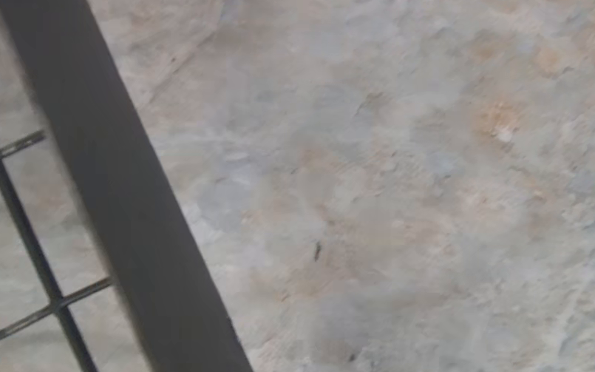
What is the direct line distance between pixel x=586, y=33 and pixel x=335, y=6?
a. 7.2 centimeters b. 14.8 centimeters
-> a
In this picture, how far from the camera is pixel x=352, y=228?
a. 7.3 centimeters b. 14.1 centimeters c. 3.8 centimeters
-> b
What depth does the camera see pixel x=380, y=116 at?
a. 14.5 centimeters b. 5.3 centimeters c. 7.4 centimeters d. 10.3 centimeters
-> a
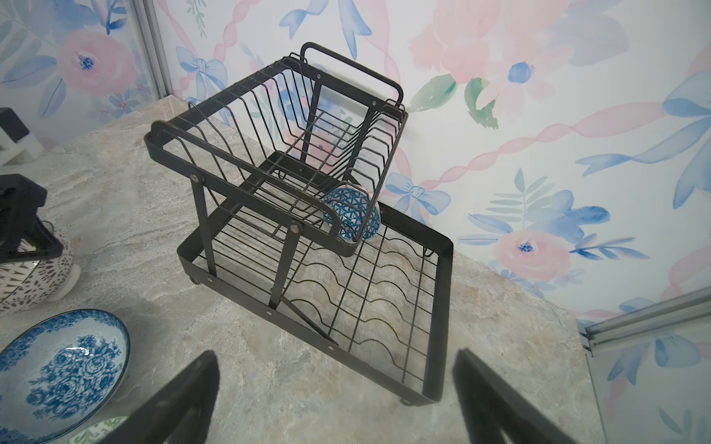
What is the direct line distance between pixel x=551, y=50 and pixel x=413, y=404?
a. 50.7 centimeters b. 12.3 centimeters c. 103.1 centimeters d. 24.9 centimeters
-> a
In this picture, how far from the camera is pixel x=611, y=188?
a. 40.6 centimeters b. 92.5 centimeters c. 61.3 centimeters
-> a
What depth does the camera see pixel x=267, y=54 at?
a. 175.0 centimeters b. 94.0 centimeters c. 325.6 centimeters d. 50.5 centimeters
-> d
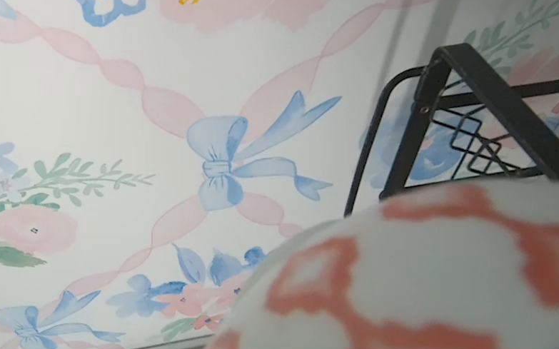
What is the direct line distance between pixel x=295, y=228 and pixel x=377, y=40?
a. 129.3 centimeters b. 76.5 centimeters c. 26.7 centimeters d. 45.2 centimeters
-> c
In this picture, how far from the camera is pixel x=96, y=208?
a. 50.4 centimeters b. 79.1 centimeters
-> a
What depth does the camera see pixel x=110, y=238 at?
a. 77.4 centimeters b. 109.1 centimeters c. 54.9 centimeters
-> c
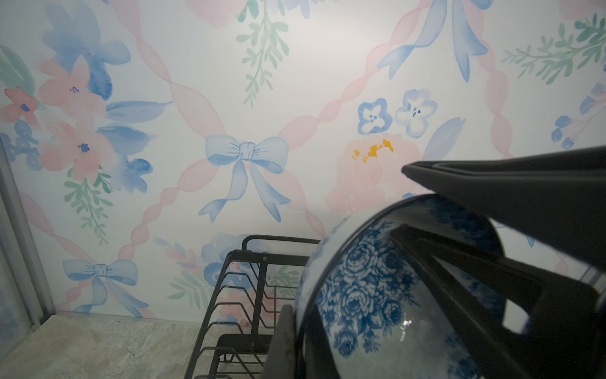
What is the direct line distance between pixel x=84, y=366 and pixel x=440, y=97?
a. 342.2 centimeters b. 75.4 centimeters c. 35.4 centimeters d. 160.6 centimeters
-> b
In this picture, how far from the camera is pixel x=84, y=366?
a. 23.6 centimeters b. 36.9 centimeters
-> b
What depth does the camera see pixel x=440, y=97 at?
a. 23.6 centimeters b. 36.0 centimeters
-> b
